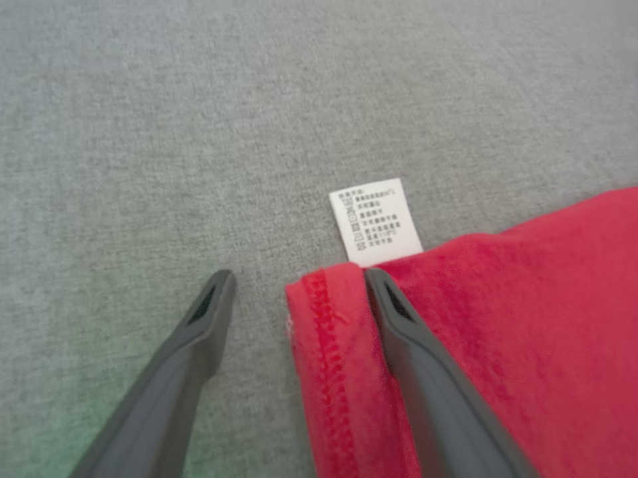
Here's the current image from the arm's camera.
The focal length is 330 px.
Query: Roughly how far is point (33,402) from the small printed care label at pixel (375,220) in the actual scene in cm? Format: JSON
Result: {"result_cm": 10}
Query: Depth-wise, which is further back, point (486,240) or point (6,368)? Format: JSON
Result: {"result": "point (486,240)"}
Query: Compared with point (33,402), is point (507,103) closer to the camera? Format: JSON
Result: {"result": false}
